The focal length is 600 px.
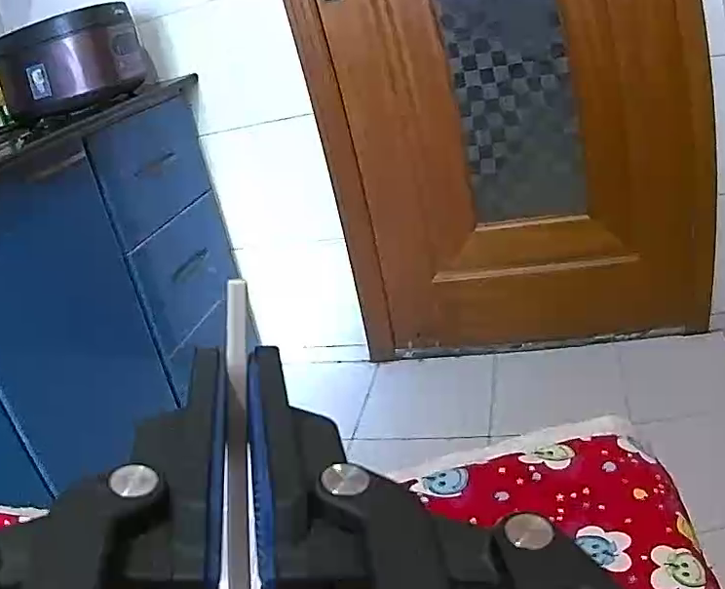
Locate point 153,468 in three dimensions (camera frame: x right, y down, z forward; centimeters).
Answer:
(-3.3, 3.0, 9.3)

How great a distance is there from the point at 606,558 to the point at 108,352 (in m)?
0.905

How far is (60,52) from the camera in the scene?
0.967 metres

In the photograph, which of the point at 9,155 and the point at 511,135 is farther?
the point at 511,135

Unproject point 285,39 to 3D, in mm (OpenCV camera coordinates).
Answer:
(-152, -540, 1184)

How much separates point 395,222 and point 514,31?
19.52 inches

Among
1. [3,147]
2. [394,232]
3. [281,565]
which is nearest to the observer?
[281,565]

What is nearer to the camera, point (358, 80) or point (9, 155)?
point (9, 155)

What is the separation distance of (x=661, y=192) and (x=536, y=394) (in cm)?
50.9

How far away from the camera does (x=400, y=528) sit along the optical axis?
84 millimetres

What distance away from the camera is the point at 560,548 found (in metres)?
0.081

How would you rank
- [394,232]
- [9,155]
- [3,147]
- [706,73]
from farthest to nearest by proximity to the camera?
[394,232] → [706,73] → [3,147] → [9,155]

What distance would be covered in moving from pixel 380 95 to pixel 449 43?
0.606 feet

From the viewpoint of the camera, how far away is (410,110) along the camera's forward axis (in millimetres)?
1213

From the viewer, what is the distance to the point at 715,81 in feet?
3.367

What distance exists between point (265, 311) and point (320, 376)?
22.1 centimetres

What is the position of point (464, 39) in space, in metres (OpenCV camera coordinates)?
(0.223, -0.500, 1.121)

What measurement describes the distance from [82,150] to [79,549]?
99.9cm

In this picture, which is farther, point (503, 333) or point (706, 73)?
point (503, 333)

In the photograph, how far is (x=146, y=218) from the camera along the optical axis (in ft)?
3.635

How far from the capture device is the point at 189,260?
1257 millimetres

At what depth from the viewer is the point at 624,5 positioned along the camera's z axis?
100.9cm

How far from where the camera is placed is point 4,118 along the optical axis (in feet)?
3.591
